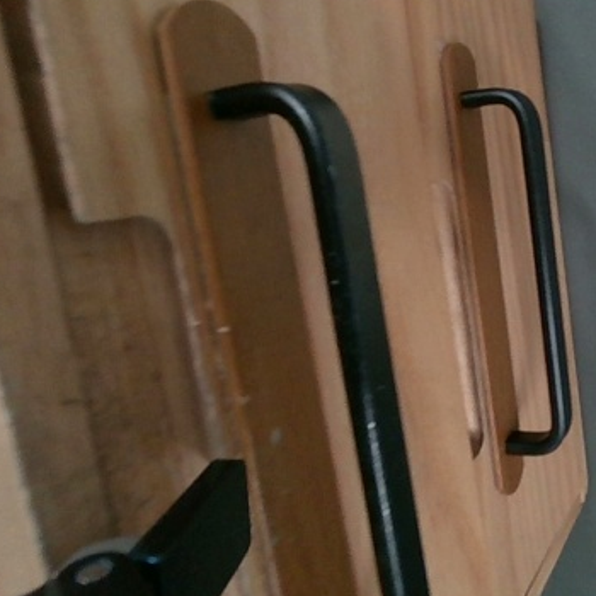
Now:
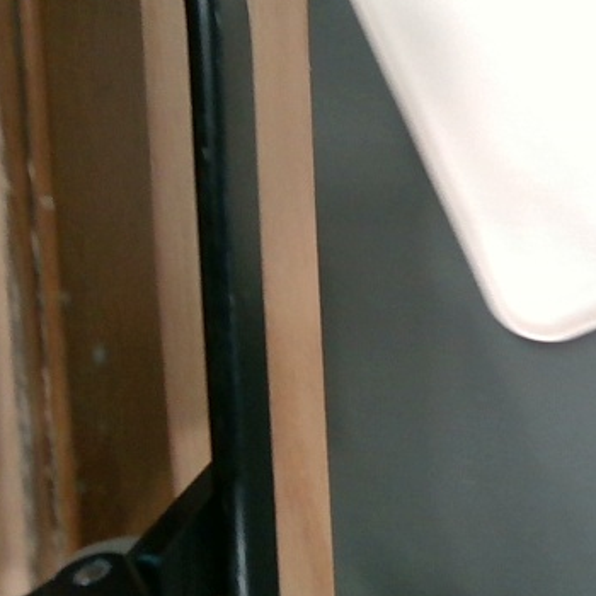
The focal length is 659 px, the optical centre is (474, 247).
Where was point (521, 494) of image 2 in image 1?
out of view
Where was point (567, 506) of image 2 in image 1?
out of view
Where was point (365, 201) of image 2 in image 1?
out of view
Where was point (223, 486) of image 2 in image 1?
on the gripper
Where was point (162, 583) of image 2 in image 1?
on the gripper
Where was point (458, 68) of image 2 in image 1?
out of view
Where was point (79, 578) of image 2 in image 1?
on the gripper
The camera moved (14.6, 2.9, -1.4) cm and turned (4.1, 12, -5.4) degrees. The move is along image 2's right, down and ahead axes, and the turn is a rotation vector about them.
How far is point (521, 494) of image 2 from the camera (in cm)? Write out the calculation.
Same point in image 1: out of view, so can't triangulate
Estimated depth ≈ 40.9 cm
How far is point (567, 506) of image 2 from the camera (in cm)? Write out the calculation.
Same point in image 1: out of view, so can't triangulate
Estimated depth ≈ 40.3 cm
